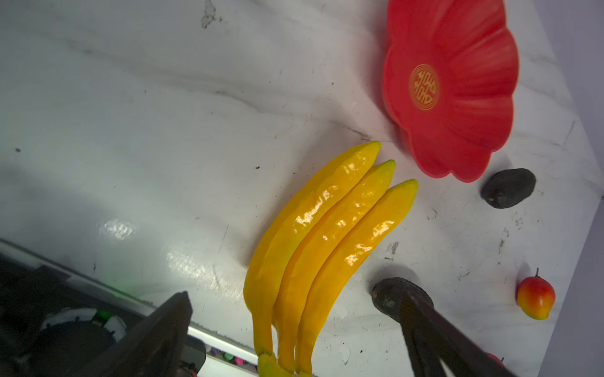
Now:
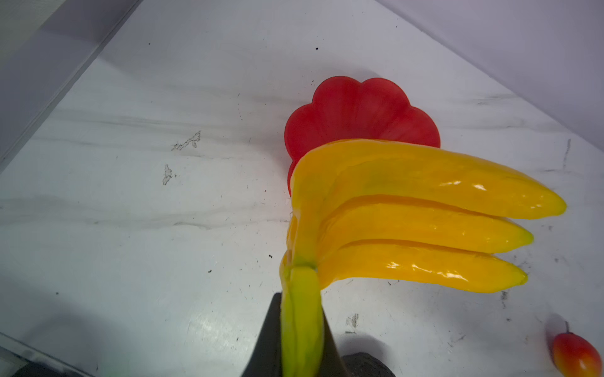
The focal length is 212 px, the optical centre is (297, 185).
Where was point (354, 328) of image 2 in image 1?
[392, 255]
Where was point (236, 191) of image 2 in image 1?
[299, 72]
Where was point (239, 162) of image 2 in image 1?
[307, 33]
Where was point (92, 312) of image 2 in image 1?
[84, 190]
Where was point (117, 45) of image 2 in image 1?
out of view
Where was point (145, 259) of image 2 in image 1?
[170, 130]
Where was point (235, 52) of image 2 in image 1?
out of view
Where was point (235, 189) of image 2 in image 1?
[298, 69]
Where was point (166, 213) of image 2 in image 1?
[205, 73]
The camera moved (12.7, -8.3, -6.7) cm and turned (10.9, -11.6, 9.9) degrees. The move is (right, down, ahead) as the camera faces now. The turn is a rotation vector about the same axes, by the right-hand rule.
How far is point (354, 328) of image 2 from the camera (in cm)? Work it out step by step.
Match in image 1: (392, 255)
Lens distortion: small, but non-square pixels can throw off triangulation
Depth by eye ≈ 31.7 cm
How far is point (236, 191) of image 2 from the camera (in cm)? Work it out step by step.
Match in image 1: (299, 72)
Lens distortion: small, but non-square pixels can throw off triangulation
Depth by eye ≈ 31.8 cm
